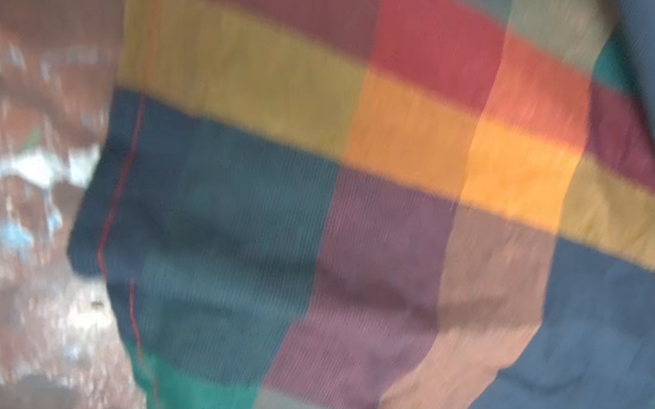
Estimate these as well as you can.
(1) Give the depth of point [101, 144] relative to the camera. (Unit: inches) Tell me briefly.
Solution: The camera sees point [101, 144] at a depth of 6.3 in.
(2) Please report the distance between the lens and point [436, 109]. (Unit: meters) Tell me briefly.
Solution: The camera is separated from point [436, 109] by 0.167 m.
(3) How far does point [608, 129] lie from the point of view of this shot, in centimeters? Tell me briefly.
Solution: Point [608, 129] has a depth from the camera of 17.6 cm.
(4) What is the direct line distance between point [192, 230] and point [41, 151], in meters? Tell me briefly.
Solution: From point [192, 230] to point [41, 151] it is 0.053 m.
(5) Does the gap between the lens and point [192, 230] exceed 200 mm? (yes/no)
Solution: No.
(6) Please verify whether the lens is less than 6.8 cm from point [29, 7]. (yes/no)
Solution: No.
